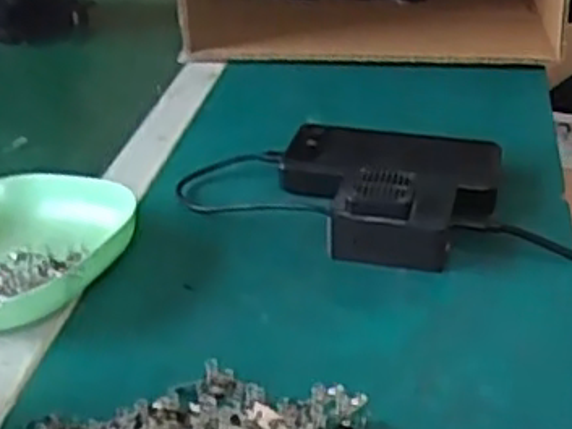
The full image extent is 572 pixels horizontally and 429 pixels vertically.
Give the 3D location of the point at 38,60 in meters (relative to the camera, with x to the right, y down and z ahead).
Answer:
(-0.235, -0.149, 0.922)

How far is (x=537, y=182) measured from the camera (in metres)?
0.655

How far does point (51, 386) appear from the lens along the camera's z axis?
1.643 feet

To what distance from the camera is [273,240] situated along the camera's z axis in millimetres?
600

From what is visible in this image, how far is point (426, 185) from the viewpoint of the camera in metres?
0.618

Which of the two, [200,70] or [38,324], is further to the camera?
[200,70]

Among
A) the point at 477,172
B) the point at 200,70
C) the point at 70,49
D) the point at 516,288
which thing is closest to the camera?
the point at 516,288

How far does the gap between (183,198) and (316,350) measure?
0.191 metres

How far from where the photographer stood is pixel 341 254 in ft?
1.926

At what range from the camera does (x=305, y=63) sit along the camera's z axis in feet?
2.816

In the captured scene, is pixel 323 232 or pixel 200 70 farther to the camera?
pixel 200 70

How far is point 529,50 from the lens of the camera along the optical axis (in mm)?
853

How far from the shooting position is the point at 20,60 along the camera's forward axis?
91.3 centimetres

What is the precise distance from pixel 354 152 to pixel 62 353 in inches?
9.80

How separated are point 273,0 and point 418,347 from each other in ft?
1.913

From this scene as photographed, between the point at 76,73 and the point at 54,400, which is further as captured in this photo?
the point at 76,73

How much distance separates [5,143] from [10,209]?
0.158m

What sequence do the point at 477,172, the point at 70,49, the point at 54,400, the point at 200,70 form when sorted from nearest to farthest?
the point at 54,400
the point at 477,172
the point at 200,70
the point at 70,49

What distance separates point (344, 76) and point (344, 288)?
334 millimetres

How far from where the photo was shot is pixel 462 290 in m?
0.559

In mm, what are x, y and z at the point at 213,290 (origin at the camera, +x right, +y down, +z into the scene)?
(-42, 45, 565)

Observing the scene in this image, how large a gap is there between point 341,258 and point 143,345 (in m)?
0.136

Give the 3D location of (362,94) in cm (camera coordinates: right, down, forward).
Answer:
(6.9, -10.9, 82.9)
